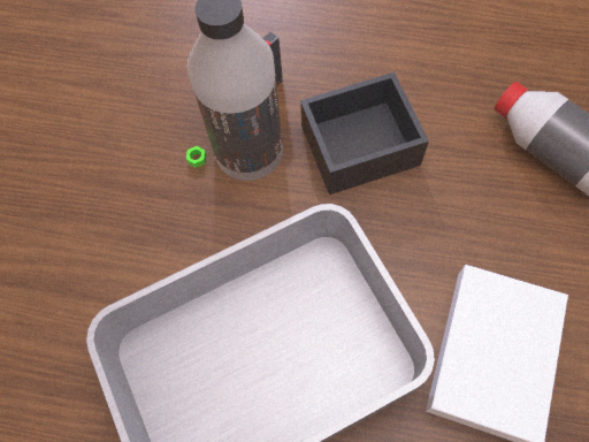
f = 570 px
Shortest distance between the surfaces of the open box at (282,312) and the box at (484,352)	0.010 m
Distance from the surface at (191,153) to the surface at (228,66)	0.151 m
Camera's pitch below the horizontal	67 degrees
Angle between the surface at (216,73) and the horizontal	62 degrees
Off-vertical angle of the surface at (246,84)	27 degrees
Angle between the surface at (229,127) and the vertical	0 degrees
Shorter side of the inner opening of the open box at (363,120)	0.065 m
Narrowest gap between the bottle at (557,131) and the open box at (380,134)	0.075 m
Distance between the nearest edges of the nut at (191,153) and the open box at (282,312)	0.109 m
